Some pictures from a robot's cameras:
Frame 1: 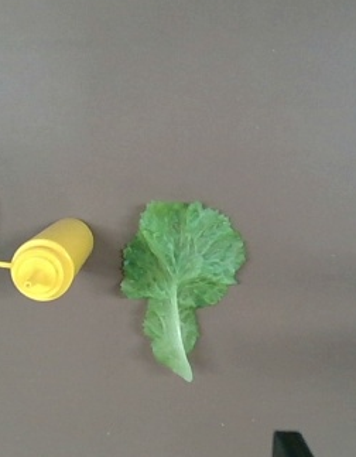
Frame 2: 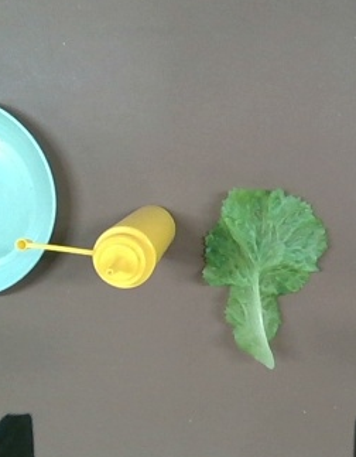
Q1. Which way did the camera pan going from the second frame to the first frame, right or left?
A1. right

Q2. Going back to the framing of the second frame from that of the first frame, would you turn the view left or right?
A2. left

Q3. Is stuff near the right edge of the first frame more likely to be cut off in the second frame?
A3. yes

